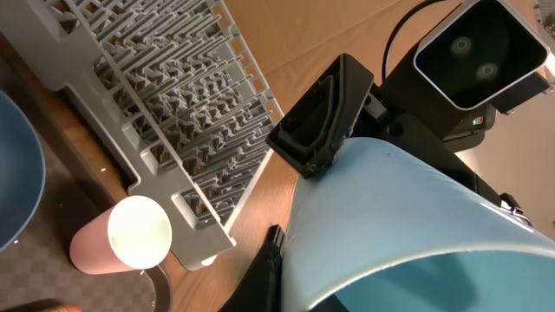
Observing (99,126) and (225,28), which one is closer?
(99,126)

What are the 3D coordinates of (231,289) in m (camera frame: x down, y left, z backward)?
(0.241, 0.088, -0.508)

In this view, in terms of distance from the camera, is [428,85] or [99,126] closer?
[428,85]

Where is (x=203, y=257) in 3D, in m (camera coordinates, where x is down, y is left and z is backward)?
(0.153, 0.115, -0.425)

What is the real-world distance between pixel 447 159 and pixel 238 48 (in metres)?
0.711

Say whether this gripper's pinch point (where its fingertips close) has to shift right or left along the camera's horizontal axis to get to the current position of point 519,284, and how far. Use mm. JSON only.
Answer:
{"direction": "right", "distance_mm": 67}

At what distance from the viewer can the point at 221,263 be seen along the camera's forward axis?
0.512m

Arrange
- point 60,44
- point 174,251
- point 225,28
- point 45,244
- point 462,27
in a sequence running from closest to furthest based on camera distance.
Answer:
point 462,27, point 45,244, point 60,44, point 174,251, point 225,28

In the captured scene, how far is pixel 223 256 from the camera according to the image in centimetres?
52.1

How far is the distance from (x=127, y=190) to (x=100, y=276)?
11.6 centimetres

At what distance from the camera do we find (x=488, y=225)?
0.176ft

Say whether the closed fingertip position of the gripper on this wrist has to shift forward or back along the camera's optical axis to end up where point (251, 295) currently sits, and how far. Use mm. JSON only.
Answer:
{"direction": "back", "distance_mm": 36}

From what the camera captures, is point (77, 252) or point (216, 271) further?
point (216, 271)

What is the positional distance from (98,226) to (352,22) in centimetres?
77.8

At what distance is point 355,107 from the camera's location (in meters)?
0.118

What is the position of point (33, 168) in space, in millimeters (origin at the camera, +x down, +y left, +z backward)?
(11, 233, -264)

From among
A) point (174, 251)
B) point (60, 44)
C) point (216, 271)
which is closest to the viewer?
point (60, 44)

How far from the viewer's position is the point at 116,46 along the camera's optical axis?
45.4cm

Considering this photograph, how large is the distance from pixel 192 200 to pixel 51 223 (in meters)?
0.155

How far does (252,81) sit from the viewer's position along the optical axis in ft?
2.507

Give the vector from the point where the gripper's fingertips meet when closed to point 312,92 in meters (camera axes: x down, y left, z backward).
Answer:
(-0.068, -0.018, -0.054)

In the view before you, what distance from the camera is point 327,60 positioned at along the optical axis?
84.6 centimetres

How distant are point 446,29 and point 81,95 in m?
0.384

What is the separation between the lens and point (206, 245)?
1.358 ft

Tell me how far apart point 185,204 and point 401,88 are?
32.6 cm

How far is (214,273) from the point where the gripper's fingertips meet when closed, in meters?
0.442

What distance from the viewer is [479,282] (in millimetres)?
87
